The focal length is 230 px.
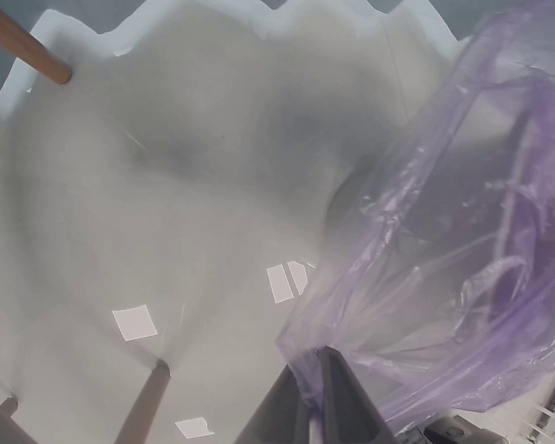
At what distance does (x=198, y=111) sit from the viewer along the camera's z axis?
0.27 m

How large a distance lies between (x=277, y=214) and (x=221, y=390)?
0.886 ft

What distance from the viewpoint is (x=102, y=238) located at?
0.832 feet

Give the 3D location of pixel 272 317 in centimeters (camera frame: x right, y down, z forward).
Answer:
(-0.9, 12.9, 30.2)

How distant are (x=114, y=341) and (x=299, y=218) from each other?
0.30 meters

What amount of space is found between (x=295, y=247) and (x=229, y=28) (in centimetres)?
31.3

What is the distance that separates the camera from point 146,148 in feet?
0.85

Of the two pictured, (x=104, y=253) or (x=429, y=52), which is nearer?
(x=104, y=253)

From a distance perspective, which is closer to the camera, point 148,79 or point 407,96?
point 148,79

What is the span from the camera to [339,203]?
1.013 feet

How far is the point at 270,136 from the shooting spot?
285mm

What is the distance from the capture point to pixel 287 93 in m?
0.28

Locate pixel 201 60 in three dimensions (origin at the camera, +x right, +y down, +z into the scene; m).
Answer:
(-0.103, -0.206, 0.260)

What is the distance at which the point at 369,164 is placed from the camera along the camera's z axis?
31.5 centimetres

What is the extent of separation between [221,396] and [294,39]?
0.53m

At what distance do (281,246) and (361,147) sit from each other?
0.18 m

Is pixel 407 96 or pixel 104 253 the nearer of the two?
pixel 104 253

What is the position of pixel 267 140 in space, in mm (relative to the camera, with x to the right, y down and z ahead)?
(-14, -103, 285)

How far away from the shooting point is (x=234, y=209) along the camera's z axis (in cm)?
28.4

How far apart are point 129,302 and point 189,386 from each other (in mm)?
148

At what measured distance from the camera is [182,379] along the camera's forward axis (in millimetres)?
281
